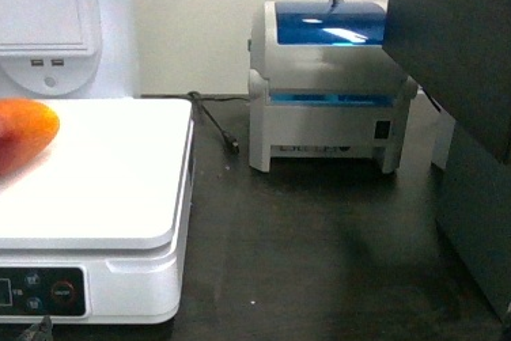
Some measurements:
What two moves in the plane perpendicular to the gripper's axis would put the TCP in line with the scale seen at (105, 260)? left 9.0 centimetres, then down 14.4 centimetres
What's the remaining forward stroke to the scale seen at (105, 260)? approximately 22.8 centimetres
